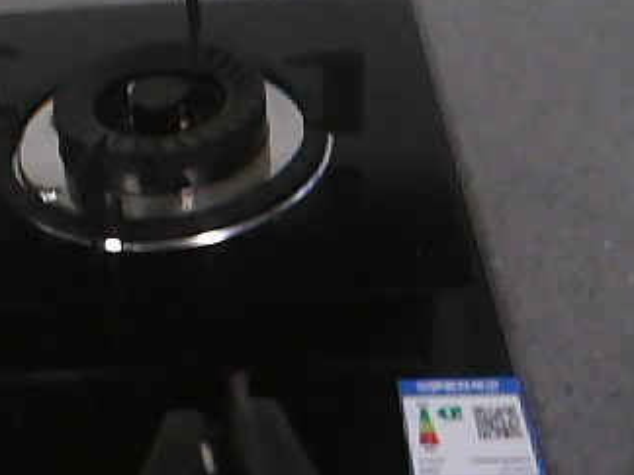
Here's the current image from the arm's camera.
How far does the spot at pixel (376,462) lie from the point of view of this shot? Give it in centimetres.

Depth: 35.3 cm.

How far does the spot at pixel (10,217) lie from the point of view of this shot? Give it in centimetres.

Depth: 45.5 cm.

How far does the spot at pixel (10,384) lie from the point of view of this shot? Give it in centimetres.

Depth: 37.9 cm.

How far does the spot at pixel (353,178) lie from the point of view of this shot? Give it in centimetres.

Depth: 47.7 cm.

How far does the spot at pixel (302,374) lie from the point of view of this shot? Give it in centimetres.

Depth: 38.3 cm.

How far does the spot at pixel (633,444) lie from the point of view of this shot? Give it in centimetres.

Depth: 36.9 cm.

